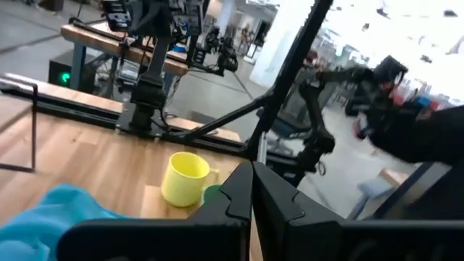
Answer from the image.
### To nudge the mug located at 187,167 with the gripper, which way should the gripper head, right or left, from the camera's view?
left

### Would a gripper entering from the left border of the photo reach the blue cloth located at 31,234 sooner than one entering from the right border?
yes

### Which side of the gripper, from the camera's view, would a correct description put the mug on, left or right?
left

